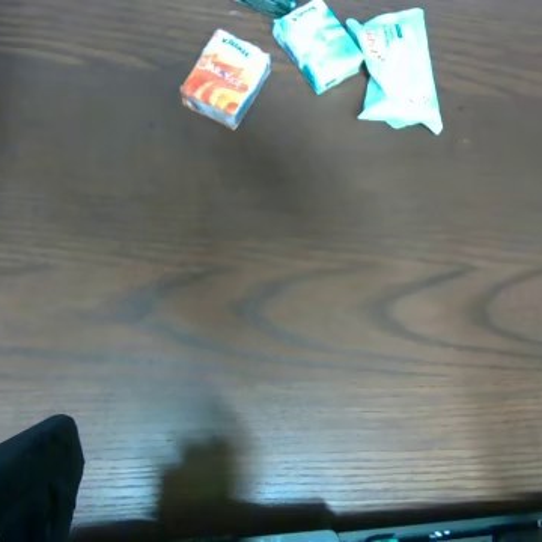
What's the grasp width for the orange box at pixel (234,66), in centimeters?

5.6 centimeters

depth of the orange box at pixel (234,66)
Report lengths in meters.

0.421 meters

